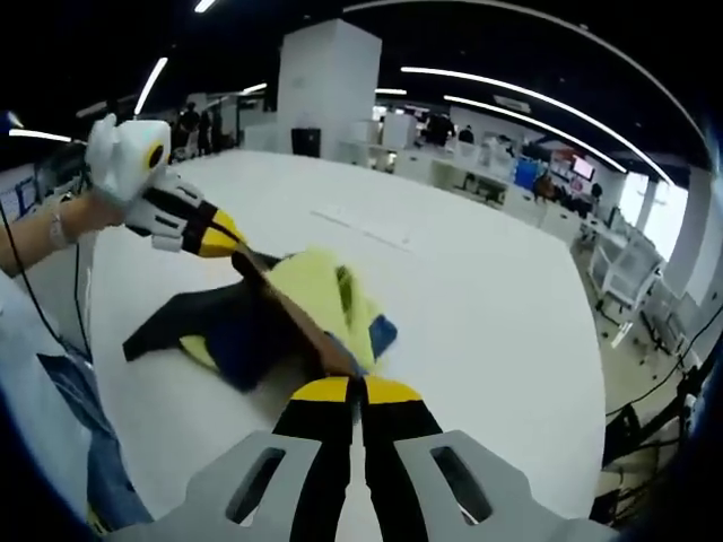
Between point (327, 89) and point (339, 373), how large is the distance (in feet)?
10.56

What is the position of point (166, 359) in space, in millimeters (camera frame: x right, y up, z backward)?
(-231, -107, -207)

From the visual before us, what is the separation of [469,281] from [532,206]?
1.91 m

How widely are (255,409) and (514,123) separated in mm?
6968

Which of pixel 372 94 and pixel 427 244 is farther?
pixel 372 94

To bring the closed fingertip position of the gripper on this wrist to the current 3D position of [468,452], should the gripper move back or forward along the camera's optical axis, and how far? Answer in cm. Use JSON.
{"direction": "back", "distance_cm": 8.1}

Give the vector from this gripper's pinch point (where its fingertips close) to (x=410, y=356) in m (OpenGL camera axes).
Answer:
(0.051, -0.044, -0.136)

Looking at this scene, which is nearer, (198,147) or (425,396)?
(425,396)

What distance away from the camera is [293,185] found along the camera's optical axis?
78.3 cm

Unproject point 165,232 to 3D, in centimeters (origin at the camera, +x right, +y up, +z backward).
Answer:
(-17.5, 3.6, -16.5)

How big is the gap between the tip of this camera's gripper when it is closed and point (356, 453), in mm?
112

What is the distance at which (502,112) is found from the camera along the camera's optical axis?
4279mm

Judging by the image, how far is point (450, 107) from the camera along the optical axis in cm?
497.0

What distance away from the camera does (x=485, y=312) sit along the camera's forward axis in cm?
33.7

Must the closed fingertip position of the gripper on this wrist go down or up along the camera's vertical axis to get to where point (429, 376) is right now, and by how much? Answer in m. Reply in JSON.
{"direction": "down", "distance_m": 0.062}

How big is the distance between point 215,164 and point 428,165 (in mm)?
1868

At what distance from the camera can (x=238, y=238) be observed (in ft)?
0.73

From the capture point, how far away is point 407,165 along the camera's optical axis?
2221 millimetres

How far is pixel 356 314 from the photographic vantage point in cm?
26.2

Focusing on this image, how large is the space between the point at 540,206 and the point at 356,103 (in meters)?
2.62

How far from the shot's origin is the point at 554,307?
355mm

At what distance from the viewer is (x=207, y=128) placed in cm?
388.8

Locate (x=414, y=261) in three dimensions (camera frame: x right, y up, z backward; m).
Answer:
(0.106, 0.019, -0.439)

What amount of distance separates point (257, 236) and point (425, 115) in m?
5.04

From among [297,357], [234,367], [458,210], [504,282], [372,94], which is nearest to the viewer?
[234,367]

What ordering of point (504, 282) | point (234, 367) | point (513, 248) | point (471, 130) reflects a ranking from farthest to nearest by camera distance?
1. point (471, 130)
2. point (513, 248)
3. point (504, 282)
4. point (234, 367)

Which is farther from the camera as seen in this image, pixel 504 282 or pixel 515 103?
pixel 515 103
